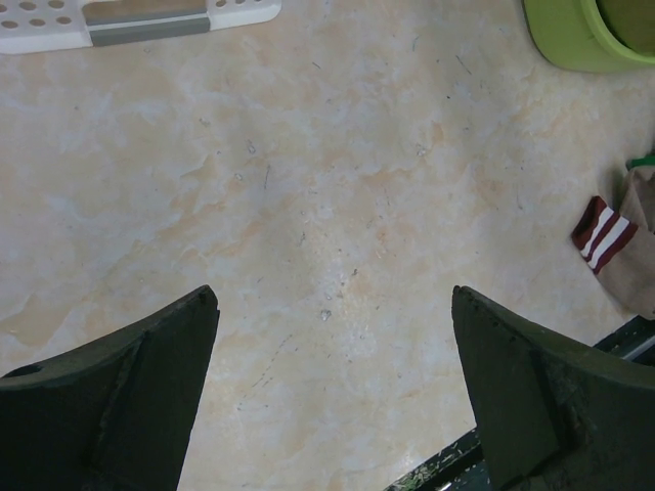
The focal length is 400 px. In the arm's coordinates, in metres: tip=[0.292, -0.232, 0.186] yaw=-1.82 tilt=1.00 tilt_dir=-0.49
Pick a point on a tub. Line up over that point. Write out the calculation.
Tub: pixel (573, 41)
Where the gripper would land: (261, 289)
Error right in the picture ≈ 0.282 m
Error up in the picture ≈ 0.232 m
Picture right, in the arm's axes = (cos(yaw), sin(yaw)) = (cos(-1.82), sin(-1.82)) = (-0.247, -0.969)
Picture up, in the arm's axes = (-sin(yaw), cos(yaw)) = (0.969, -0.247)
Move = error right × picture right + error up × picture up = 0.282 × (-0.247, -0.969) + 0.232 × (0.969, -0.247) = (0.155, -0.331) m
New position = tip + move = (0.292, -0.232) + (0.155, -0.331) = (0.447, -0.563) m
Length of the move = √(0.155² + (-0.331)²) = 0.365 m
Lined up already (within 0.02 m)? 0.365 ≥ 0.02, so no
